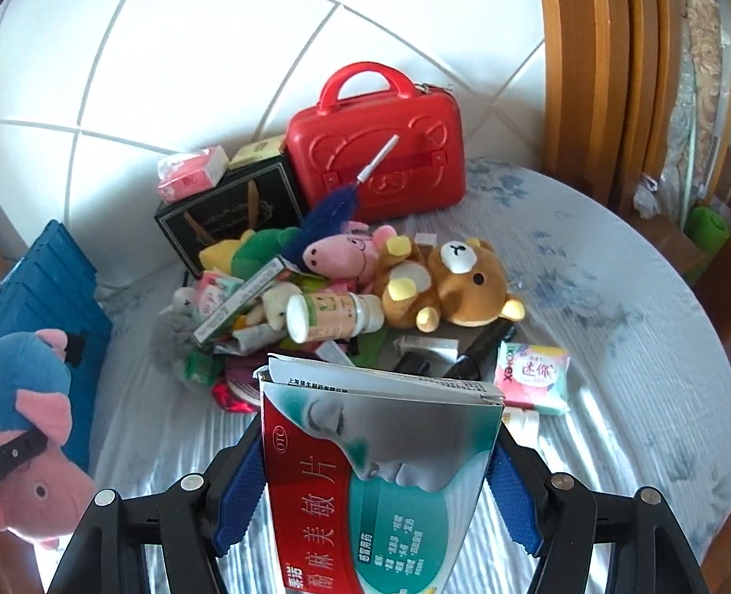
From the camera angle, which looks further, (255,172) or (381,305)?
(255,172)

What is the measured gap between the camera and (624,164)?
67.0 centimetres

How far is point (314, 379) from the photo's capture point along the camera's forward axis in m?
0.088

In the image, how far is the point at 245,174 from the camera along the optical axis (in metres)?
0.532

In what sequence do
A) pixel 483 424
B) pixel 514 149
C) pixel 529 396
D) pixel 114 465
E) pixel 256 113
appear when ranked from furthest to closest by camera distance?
pixel 514 149 → pixel 256 113 → pixel 114 465 → pixel 529 396 → pixel 483 424

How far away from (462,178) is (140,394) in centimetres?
69.9

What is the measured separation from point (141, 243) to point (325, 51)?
0.606 m

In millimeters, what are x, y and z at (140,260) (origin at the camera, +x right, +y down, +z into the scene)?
(-579, -107, 710)

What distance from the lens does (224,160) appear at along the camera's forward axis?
53.4 cm

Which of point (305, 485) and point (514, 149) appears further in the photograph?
point (514, 149)

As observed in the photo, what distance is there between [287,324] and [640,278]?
22.02 inches

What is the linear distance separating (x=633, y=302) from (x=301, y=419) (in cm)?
53.3

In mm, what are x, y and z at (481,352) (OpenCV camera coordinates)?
(136, 64, 370)

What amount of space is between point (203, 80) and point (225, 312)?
493 millimetres

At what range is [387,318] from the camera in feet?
1.260

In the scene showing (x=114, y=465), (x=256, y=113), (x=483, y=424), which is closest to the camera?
(x=483, y=424)

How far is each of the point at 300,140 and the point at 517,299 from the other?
1.331 ft

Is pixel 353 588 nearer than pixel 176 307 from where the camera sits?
Yes

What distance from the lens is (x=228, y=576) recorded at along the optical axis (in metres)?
0.260

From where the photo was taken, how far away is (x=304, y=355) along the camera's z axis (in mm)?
376

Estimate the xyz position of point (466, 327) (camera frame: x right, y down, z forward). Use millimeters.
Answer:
(137, 40, 433)

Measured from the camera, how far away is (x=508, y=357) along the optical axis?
343 mm

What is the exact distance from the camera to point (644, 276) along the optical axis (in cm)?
41.9
